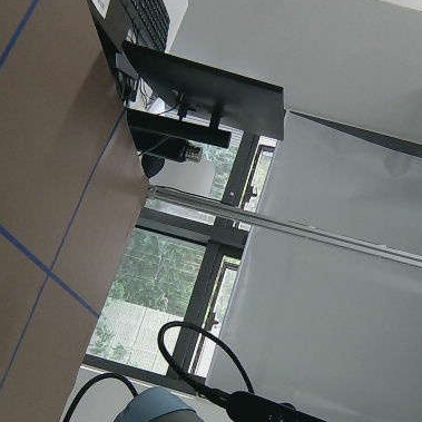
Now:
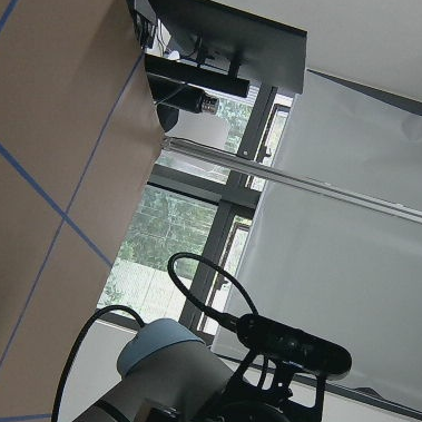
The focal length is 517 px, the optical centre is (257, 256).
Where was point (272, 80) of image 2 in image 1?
[253, 130]
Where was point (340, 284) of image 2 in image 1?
[330, 321]
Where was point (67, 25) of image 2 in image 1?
[49, 90]
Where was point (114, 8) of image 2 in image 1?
[95, 70]
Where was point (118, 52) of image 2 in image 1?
[101, 111]
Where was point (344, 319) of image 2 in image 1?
[335, 356]
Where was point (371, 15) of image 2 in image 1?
[349, 59]
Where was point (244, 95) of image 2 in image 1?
[226, 145]
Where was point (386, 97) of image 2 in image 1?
[368, 135]
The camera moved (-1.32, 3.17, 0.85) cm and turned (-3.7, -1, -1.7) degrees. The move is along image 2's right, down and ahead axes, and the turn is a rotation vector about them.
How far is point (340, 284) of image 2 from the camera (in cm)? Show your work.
In image 1: (330, 321)
Lens distortion: small
Corrected for the turn = (330, 321) rotated by (3.7, 1, 1.7) degrees = (337, 290)
Parallax in y = 290 - 284 = 6 px, too small to triangulate
Depth ≈ 269.9 cm
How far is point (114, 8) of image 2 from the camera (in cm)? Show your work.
In image 1: (95, 70)
Lens distortion: small
Corrected for the turn = (95, 70) rotated by (3.7, 1, 1.7) degrees = (107, 28)
Parallax in y = 28 - 8 = 20 px
Pixels from centre = 28 - 256 = -228 px
Depth = (focal length · move down - pixels from centre · move ahead) / parallax = (517 · 3.17 - (-228) · 0.85) / 20 = (1638.89 - (-193.8)) / 20 = 1832.69 / 20 = 91.6 cm
